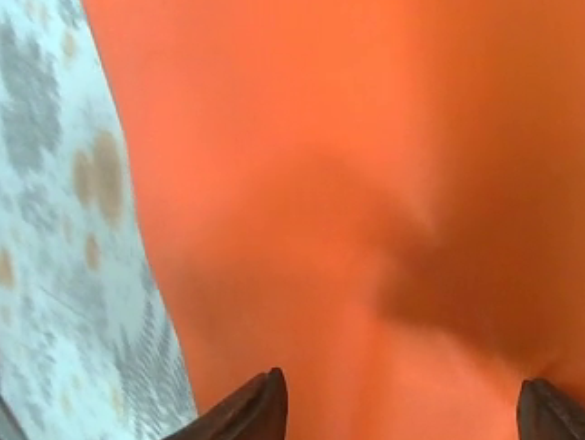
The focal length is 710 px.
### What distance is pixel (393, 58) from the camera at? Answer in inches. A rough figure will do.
About 6 inches

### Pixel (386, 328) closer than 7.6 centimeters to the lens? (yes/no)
No

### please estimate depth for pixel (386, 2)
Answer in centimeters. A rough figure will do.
About 15 centimeters

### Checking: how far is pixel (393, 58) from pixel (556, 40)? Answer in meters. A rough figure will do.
About 0.04 meters

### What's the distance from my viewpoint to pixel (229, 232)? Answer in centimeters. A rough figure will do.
About 20 centimeters

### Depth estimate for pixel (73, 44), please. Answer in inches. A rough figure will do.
About 15 inches

